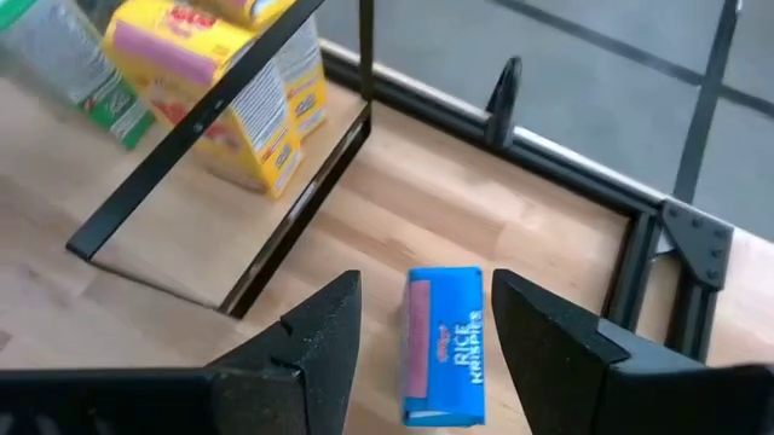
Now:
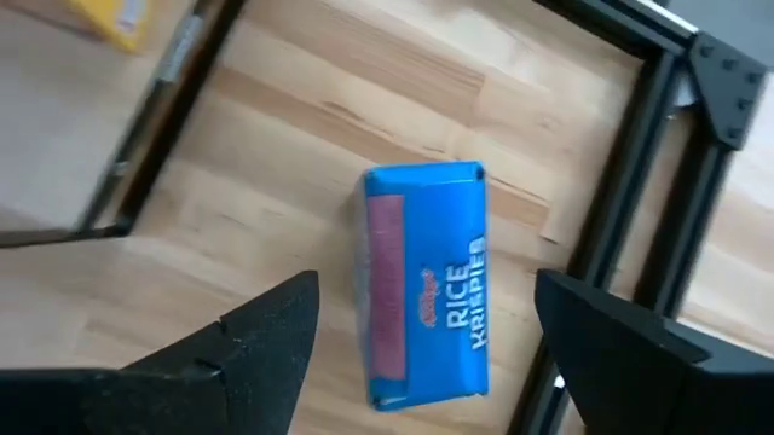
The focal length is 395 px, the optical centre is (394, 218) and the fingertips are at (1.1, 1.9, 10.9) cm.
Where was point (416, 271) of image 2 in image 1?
[436, 325]
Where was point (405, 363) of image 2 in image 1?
[427, 385]
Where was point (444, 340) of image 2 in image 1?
[452, 372]
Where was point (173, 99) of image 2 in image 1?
[287, 230]
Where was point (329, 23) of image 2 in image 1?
[393, 188]
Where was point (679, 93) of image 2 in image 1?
[658, 243]
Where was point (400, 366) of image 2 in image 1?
[423, 388]
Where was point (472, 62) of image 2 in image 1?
[494, 216]
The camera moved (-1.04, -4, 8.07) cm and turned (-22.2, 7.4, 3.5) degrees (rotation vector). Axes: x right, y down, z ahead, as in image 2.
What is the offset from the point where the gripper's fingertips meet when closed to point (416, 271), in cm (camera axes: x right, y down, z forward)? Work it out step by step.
Match in image 1: (436, 325)
Lens distortion: small
Without the rotation = (436, 325) rotated by (22.2, -7.4, -3.5) degrees = (385, 168)
Parallax in y = 168 - 271 = -103 px
Pixels from centre = 168 - 218 = -50 px
Depth = (focal length × move down - pixels from centre × move ahead) / parallax = (395 × (-4) - (-50) × 8.07) / (-103) = (-1580 - (-403.5)) / (-103) = -1176.5 / (-103) = 11.4 cm
Right of the camera = (x - centre x) × depth / focal length = (416 - 394) × 11.4 / 395 = 0.6 cm
Down from the camera = (y - centre y) × depth / focal length = (271 - 218) × 11.4 / 395 = 1.5 cm
From the fingertips = (right, down, depth) - fingertips = (0.6, 1.5, 11.4) - (1.1, 1.9, 10.9) = (-0.5, -0.4, 0.5) cm
Would the fingertips close on that exact spot? maybe
